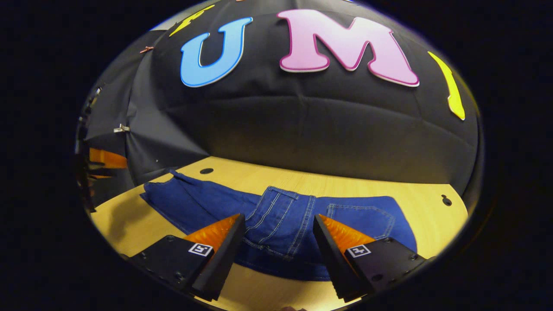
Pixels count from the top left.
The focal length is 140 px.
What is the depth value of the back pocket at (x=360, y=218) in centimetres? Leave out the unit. 19
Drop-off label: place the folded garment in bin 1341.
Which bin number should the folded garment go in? The folded garment should go in bin 1341.
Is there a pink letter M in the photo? Yes, there is a pink letter M on the dark backdrop.
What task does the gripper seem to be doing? Handling or folding clothing
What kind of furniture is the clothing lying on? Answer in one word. Table
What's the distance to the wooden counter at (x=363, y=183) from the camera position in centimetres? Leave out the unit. 35
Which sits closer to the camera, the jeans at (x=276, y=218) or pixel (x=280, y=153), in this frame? jeans at (x=276, y=218)
